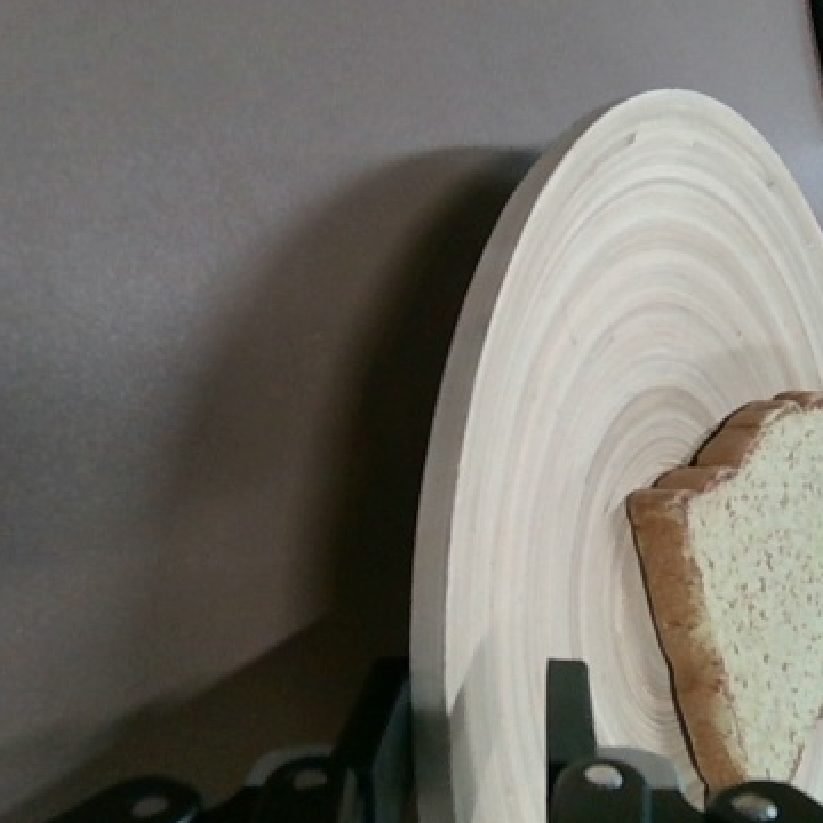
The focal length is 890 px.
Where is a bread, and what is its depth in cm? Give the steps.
Pixel: (760, 538)
Endpoints: (734, 415), (810, 733)
Size in the image = √((810 − 734)² + (733 − 415)²) = 327 px
True size ≈ 11.5 cm
Distance = focal length × true size ÷ size in the image = 890 × 11.5 ÷ 327 = 31.3 cm
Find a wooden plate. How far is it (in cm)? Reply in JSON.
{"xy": [657, 286], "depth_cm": 26.7}
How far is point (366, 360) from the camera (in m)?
0.207
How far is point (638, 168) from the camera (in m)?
0.234
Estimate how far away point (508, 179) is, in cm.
25.9
